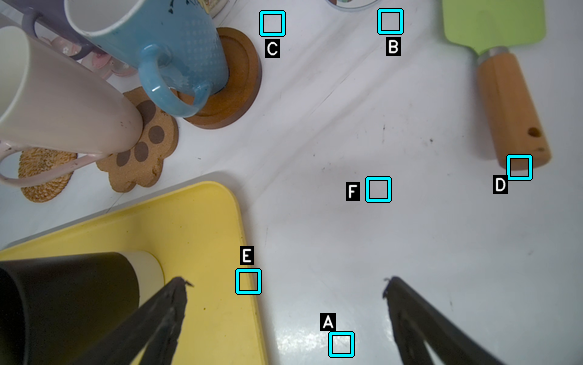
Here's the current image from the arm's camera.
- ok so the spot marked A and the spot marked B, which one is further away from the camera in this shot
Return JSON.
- {"result": "spot marked B"}
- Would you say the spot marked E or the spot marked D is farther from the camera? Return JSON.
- {"result": "spot marked E"}
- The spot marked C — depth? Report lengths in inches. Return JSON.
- {"result_in": 9.0}
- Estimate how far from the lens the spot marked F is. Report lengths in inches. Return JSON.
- {"result_in": 6.8}
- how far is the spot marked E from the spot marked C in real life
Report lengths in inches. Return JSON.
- {"result_in": 9.9}
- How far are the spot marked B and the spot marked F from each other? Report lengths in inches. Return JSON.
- {"result_in": 5.9}
